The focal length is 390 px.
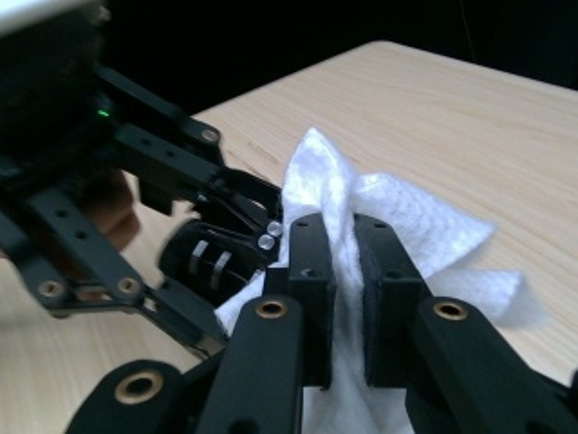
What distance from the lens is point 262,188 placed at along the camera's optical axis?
0.158 m

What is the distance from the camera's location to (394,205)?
100mm

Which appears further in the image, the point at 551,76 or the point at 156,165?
the point at 551,76

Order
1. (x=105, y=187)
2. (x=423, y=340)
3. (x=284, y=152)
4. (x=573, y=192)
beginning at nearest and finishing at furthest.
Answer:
(x=423, y=340) → (x=105, y=187) → (x=573, y=192) → (x=284, y=152)

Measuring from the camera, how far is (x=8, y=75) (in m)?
0.108

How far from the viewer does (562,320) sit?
229 millimetres

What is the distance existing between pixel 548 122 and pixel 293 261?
0.413 meters

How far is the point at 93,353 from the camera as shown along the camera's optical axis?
0.855ft

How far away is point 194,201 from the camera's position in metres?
0.161

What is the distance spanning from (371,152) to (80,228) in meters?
0.304

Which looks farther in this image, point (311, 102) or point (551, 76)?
point (551, 76)

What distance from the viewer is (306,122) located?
1.475 feet

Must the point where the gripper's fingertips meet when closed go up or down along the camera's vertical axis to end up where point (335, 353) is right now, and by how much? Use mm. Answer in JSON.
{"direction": "down", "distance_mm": 21}

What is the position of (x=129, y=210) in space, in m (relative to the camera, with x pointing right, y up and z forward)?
(-0.077, 0.003, 0.190)

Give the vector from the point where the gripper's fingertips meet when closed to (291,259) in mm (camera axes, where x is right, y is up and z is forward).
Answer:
(-11, 0, -33)

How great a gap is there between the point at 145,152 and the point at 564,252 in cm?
27.5

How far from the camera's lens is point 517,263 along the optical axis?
0.265 metres

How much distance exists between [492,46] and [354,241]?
1.583 m

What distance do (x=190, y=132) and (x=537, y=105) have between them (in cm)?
40.2

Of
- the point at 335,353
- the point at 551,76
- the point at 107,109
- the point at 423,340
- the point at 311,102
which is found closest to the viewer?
the point at 423,340

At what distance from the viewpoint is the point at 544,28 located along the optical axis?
50.56 inches

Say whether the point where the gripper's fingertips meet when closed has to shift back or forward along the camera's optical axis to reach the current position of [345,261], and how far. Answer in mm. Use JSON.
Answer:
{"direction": "back", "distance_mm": 20}

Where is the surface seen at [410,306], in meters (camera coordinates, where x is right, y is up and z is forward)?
(0.023, -0.017, 0.072)

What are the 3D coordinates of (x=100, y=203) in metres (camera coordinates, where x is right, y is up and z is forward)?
(-0.084, 0.006, 0.175)

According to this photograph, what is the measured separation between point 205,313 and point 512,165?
1.043 ft

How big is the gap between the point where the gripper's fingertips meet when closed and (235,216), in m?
0.051
